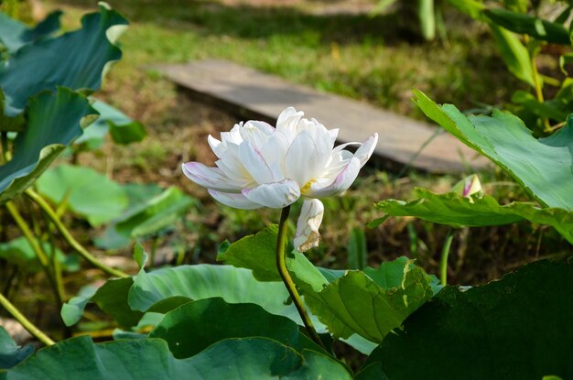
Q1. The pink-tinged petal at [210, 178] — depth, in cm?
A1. 125.7 cm

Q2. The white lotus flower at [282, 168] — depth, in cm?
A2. 123.9 cm

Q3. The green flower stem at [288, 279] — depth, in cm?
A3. 124.5 cm

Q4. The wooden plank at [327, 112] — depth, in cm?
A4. 405.7 cm

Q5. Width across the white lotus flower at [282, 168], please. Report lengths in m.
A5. 0.172 m

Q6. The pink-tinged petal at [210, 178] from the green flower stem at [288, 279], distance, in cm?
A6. 12.2 cm

